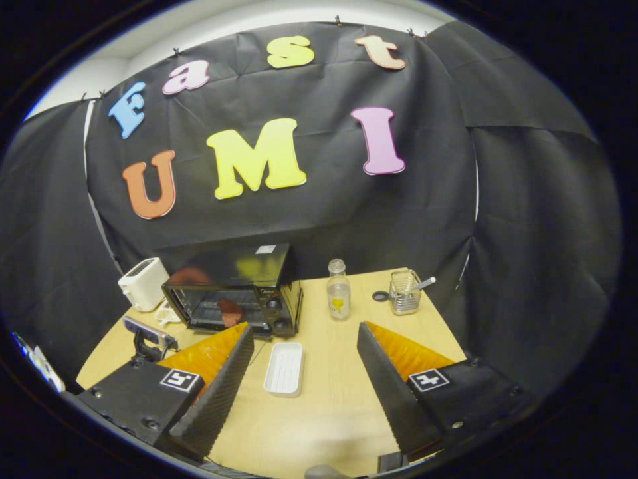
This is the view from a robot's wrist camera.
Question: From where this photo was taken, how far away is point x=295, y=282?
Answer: 617 mm

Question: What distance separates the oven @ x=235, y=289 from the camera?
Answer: 441 mm

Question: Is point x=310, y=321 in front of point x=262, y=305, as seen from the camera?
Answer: No

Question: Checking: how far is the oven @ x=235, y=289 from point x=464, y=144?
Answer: 1013 mm

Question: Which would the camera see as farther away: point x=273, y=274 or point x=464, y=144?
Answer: Point x=464, y=144

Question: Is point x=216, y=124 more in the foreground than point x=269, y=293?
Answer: No

